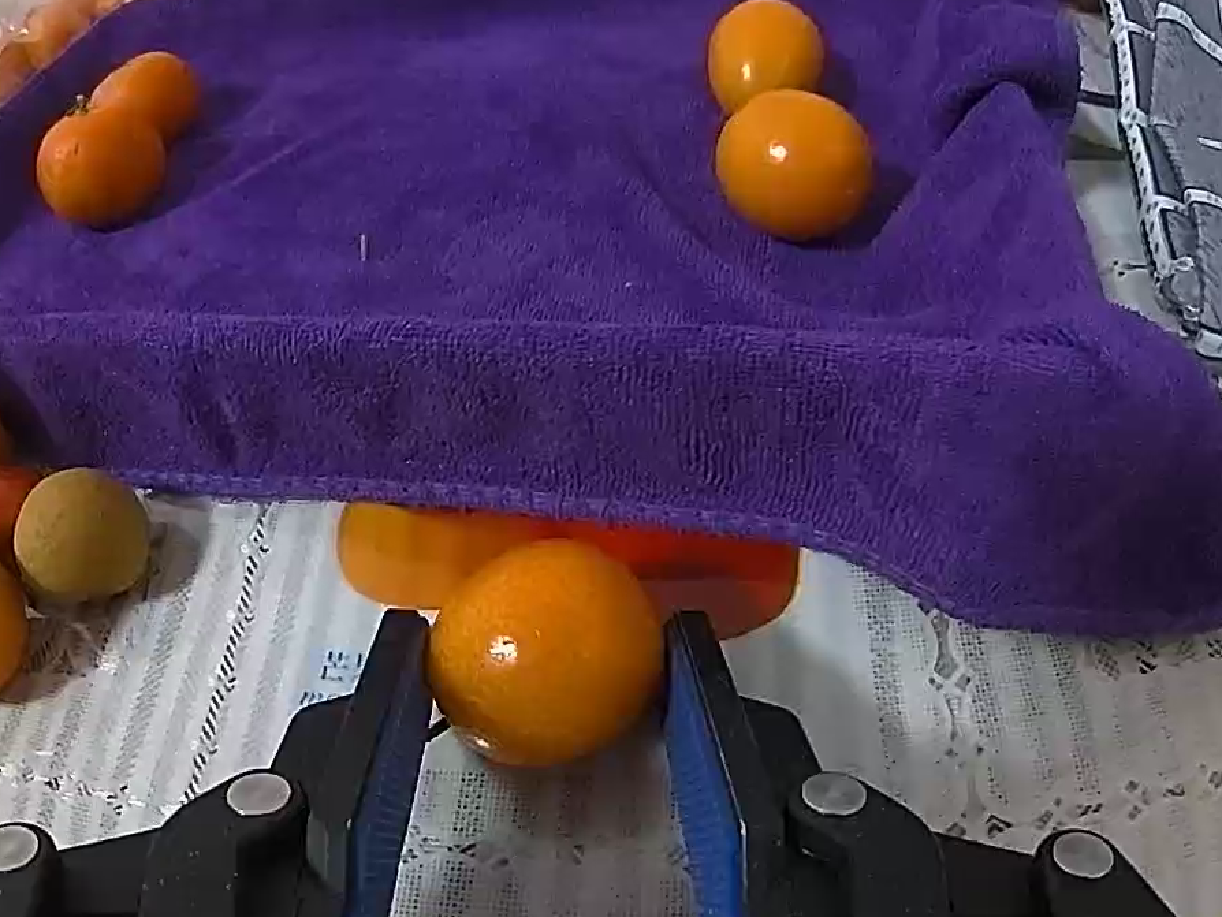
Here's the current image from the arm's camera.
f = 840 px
[request] Someone behind the camera is looking at the orange @ (547, 649). Which way should they turn their head to see the worktop @ (1009, 722), left or right?
[reply] Right.
[request] If a curtain were drawn across the photo starting from the left edge, would the worktop @ (1009, 722) be hidden before the centre is?
[reply] No.
